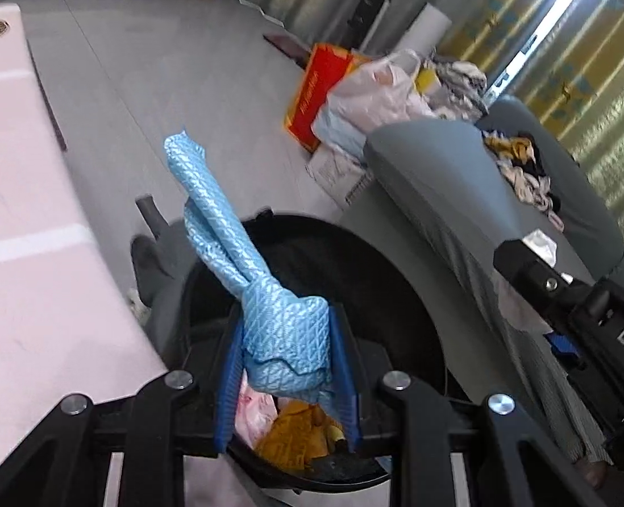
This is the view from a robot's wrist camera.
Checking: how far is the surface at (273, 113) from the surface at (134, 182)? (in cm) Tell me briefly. Measured in 3D, the distance from the surface at (273, 113) to the surface at (134, 182) is 66.5 centimetres.
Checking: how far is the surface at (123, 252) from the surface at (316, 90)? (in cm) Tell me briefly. Measured in 3D, the distance from the surface at (123, 252) to the surface at (316, 90) is 79.3 centimetres.
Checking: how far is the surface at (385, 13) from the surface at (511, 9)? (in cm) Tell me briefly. Measured in 3D, the distance from the surface at (385, 13) to the surface at (511, 9) is 72.7 centimetres.
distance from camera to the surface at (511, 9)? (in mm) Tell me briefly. From the viewpoint of this photo, the surface at (511, 9) is 1197 millimetres away.
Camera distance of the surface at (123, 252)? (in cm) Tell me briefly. The surface at (123, 252) is at a depth of 61.5 centimetres.
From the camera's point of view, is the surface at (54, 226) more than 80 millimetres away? Yes.
